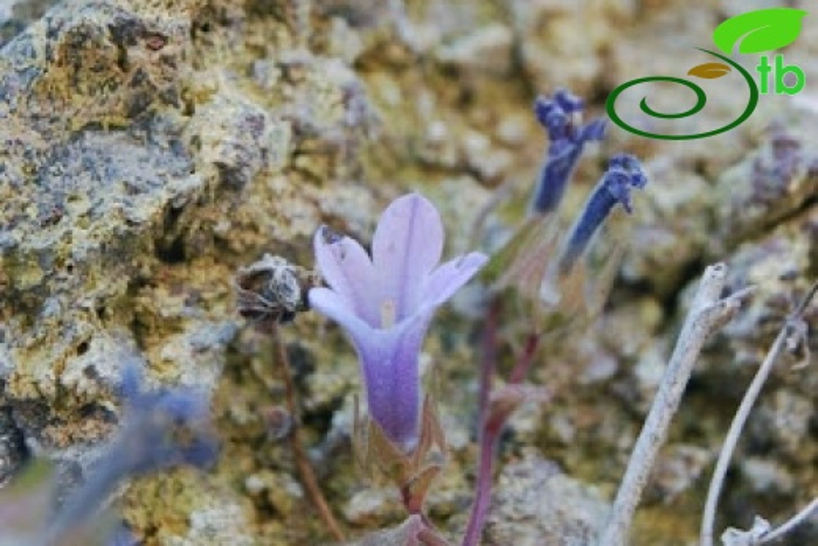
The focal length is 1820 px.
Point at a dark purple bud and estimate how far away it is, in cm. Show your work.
Pixel: (562, 145)
Opposite edges: (546, 213), (573, 95)
Size in the image = sqrt((573 - 546)**2 + (213 - 95)**2) = 121 px
Real size ~ 1.2 cm
Depth = focal length * real size / size in the image = 1820 * 1.2 / 121 = 18.0 cm
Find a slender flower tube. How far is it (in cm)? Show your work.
Pixel: (390, 304)
Opposite edges: (387, 436), (400, 197)
Size in the image = sqrt((400 - 387)**2 + (436 - 197)**2) = 239 px
Real size ~ 2.1 cm
Depth = focal length * real size / size in the image = 1820 * 2.1 / 239 = 16.0 cm
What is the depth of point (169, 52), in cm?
17.0
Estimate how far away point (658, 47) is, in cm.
21.0
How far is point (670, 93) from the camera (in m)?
0.205
